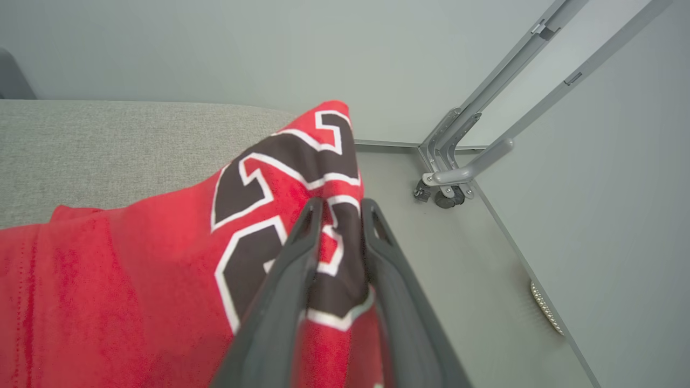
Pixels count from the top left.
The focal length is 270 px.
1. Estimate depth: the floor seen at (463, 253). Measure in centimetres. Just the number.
75.0
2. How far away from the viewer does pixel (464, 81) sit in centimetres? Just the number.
70.4
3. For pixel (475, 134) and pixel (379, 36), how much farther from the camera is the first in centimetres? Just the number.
36.6
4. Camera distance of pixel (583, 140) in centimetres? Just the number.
56.6
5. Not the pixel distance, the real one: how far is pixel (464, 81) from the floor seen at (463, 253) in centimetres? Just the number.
47.9
